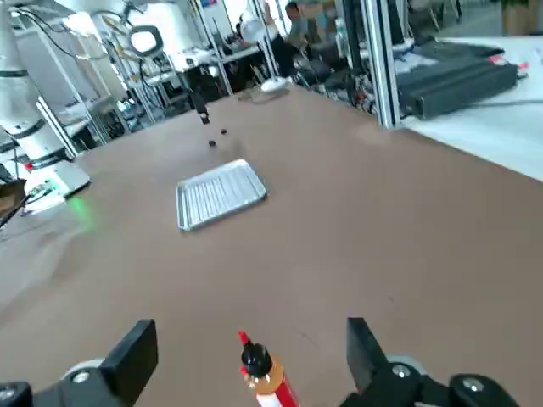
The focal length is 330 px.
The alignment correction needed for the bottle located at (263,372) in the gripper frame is 1mm to the right and 92mm down.
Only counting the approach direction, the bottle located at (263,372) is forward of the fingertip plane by 97mm.
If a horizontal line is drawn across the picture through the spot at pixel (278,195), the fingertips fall below it.
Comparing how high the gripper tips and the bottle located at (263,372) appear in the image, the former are higher.
